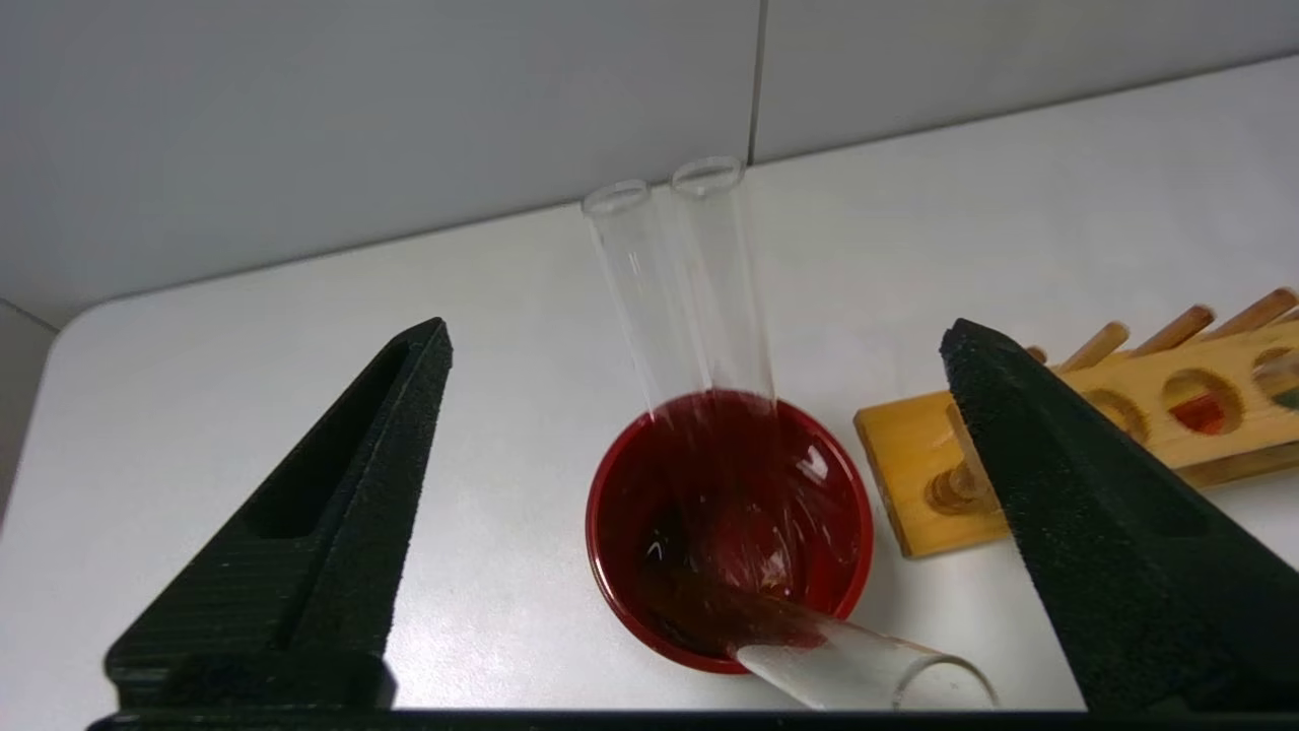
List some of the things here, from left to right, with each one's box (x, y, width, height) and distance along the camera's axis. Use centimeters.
1. red bowl: [586, 391, 287, 283]; 21.6 cm
2. wooden test tube rack: [854, 288, 445, 269]; 20.1 cm

